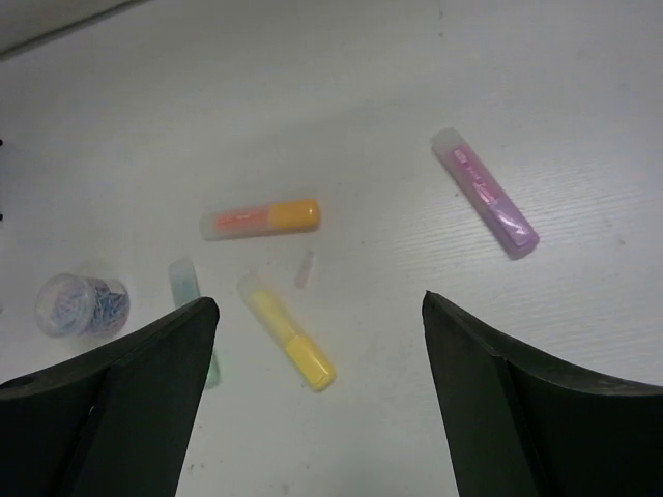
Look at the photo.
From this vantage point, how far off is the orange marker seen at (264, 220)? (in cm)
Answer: 36.5 cm
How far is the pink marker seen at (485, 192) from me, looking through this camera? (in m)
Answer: 0.318 m
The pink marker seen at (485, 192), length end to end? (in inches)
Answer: 4.8 in
